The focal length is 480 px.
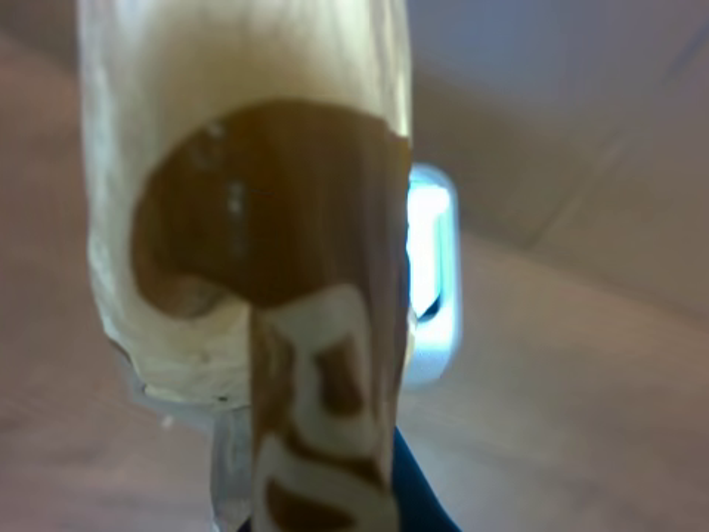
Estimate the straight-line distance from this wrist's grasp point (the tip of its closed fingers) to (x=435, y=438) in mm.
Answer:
233

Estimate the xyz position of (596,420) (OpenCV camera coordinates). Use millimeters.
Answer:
(164, 105, 321)

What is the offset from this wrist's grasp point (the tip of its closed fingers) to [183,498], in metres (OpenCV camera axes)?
(-0.103, 0.103, 0.189)

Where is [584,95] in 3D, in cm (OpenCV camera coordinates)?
(12.9, -9.6, 26.4)

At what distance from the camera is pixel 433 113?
321 mm

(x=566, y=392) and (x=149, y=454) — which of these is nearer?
(x=149, y=454)

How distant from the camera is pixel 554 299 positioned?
359 millimetres

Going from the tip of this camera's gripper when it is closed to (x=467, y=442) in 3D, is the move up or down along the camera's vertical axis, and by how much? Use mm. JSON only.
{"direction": "down", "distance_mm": 80}

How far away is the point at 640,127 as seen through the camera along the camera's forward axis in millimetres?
265

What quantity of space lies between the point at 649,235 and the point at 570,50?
0.501ft

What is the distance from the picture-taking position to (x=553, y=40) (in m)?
0.246

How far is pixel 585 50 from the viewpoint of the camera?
0.798 feet

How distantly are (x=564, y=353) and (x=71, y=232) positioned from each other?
0.372 metres

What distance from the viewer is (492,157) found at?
329mm

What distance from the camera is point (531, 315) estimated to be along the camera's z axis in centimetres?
35.2

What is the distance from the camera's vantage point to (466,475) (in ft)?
0.985

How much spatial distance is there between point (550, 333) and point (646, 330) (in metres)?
0.076

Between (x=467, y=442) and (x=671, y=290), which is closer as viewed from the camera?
(x=467, y=442)

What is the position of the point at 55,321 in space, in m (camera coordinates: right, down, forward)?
(-0.202, 0.037, 0.327)

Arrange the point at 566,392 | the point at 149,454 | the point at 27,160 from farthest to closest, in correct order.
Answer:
the point at 27,160
the point at 566,392
the point at 149,454

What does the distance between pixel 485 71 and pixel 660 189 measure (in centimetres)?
13.3

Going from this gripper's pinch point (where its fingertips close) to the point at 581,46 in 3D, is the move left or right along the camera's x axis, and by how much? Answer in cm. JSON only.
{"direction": "right", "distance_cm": 11.5}

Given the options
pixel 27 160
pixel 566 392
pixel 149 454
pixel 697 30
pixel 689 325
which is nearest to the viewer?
pixel 697 30

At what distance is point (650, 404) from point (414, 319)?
0.630 ft

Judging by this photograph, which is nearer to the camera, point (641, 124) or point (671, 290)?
point (641, 124)

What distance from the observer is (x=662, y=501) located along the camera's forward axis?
300 mm

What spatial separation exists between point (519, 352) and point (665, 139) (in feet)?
0.535
